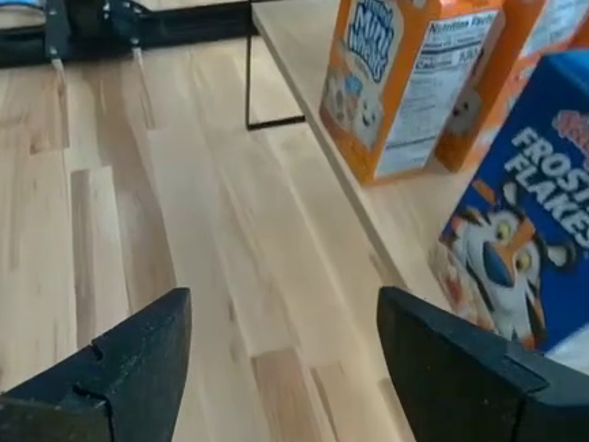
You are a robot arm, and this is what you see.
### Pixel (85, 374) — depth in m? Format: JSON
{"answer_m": 0.061}

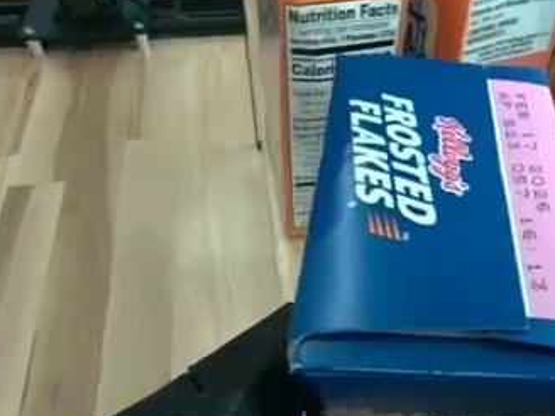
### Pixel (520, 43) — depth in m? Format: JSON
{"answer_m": 0.179}

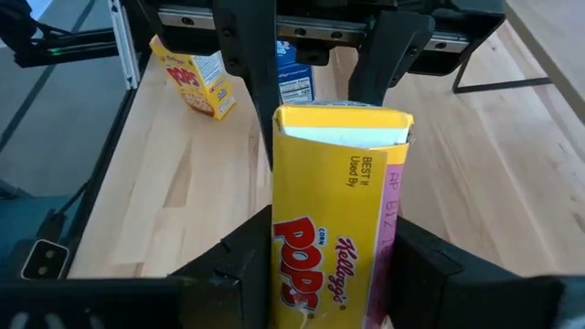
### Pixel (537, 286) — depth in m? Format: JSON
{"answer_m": 0.038}

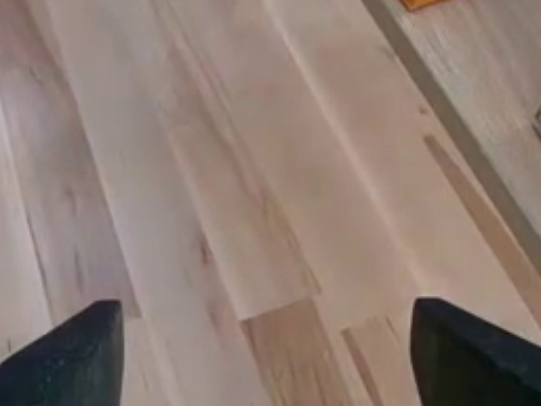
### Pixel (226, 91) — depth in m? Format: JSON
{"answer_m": 0.413}

